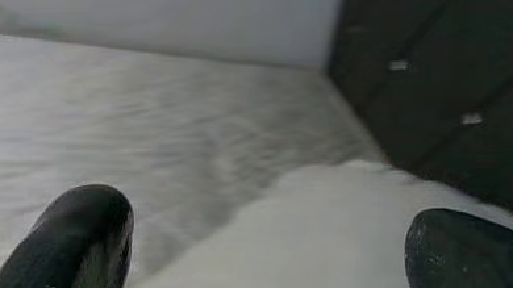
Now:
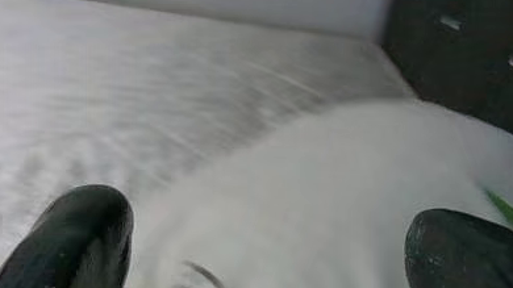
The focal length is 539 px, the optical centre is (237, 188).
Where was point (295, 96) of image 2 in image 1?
[250, 143]
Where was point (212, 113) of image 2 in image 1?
[168, 171]
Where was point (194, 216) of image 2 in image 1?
out of view
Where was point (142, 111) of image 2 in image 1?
[94, 173]
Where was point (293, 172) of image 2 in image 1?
out of view
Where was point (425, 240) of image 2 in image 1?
on the gripper
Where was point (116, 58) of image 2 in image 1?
[61, 108]
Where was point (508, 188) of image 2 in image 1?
hidden
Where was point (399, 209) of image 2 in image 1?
out of view
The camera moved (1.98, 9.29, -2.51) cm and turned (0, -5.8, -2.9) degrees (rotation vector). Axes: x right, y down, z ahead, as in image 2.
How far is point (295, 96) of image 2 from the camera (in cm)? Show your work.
Match in image 1: (250, 143)
Lens distortion: small
Without the rotation = (250, 143) rotated by (0, 5.8, 2.9) degrees = (307, 145)
Parallax in y = 145 − 96 = 49 px
Pixels from centre = 145 − 188 = -43 px
Depth = (focal length × move down − pixels from centre × move ahead) ÷ parallax = (539 × 9.29 − (-43) × (-2.51)) ÷ 49 = (5007.31 − 107.93) ÷ 49 = 4899.38 ÷ 49 = 100.0 cm
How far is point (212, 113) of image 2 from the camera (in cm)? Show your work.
Match in image 1: (168, 171)
Lens distortion: small
Without the rotation = (168, 171) rotated by (0, 5.8, 2.9) degrees = (224, 169)
Parallax in y = 169 − 113 = 56 px
Pixels from centre = 169 − 188 = -19 px
Depth = (focal length × move down − pixels from centre × move ahead) ÷ parallax = (539 × 9.29 − (-19) × (-2.51)) ÷ 56 = (5007.31 − 47.69) ÷ 56 = 4959.62 ÷ 56 = 88.6 cm
